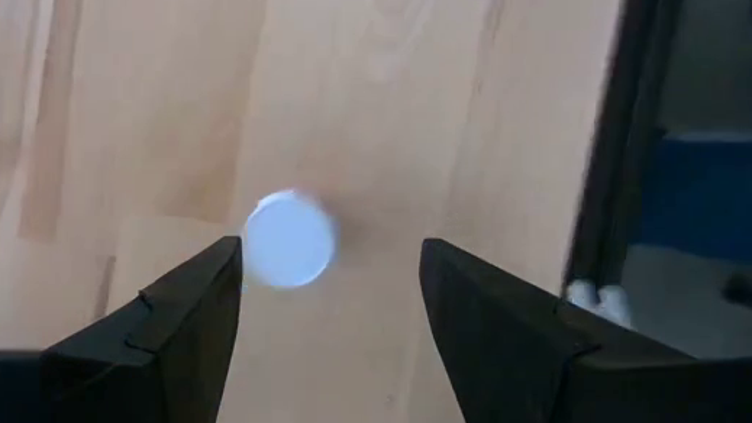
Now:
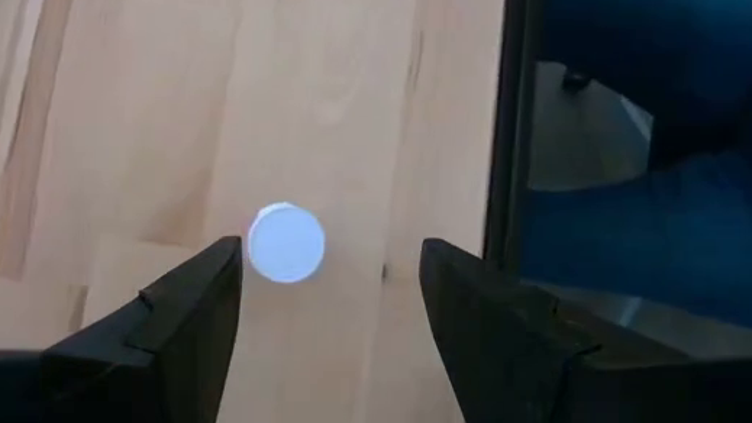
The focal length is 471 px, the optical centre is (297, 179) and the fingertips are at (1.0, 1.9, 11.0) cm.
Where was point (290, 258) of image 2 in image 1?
[293, 258]
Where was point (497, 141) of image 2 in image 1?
[612, 92]
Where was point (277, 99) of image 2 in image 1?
[316, 52]
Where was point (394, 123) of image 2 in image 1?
[465, 75]
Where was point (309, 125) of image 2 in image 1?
[354, 83]
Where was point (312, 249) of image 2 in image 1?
[319, 245]
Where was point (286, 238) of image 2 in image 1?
[283, 233]
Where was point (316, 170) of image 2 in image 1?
[361, 134]
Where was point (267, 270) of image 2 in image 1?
[267, 273]
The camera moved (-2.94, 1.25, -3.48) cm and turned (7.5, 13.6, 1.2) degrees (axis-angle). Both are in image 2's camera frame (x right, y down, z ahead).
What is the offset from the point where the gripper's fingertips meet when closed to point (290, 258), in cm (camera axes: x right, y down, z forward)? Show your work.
Same point in image 1: (293, 258)
Lens distortion: small
With the camera's turn undone = (293, 258) rotated by (-7.5, -13.6, -1.2) degrees = (179, 328)
Shift in x = 179 - 290 = -111 px
Pixels from centre = 179 - 297 = -118 px
Depth = (focal length * move right - pixels from centre * move ahead) / shift = (471 * (-2.94) - (-118) * (-3.48)) / (-111) = (-1384.74 - 410.64) / (-111) = -1795.38 / (-111) = 16.2 cm
Right of the camera = (x - centre x) * depth / focal length = (290 - 297) * 16.2 / 471 = -0.2 cm
Down from the camera = (y - centre y) * depth / focal length = (258 - 179) * 16.2 / 471 = 2.7 cm
From the fingertips = (right, down, depth) - fingertips = (-0.2, 2.7, 16.2) - (1.0, 1.9, 11.0) = (-1.2, 0.8, 5.2) cm
Between the fingers? no
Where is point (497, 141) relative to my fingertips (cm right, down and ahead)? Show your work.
Same point in image 1: (612, 92)
Lens distortion: small
With the camera's turn undone = (612, 92) rotated by (-7.5, -13.6, -1.2) degrees = (466, 156)
Shift in x = 466 - 497 = -31 px
Pixels from centre = 466 - 297 = 169 px
Depth = (focal length * move right - pixels from centre * move ahead) / shift = (471 * (-2.94) - 169 * (-3.48)) / (-31) = (-1384.74 - (-588.12)) / (-31) = -796.62 / (-31) = 25.7 cm
Right of the camera = (x - centre x) * depth / focal length = (497 - 297) * 25.7 / 471 = 10.9 cm
Down from the camera = (y - centre y) * depth / focal length = (141 - 179) * 25.7 / 471 = -2.1 cm
From the fingertips = (right, down, depth) - fingertips = (10.9, -2.1, 25.7) - (1.0, 1.9, 11.0) = (9.9, -4.0, 14.7) cm
Between the fingers? no
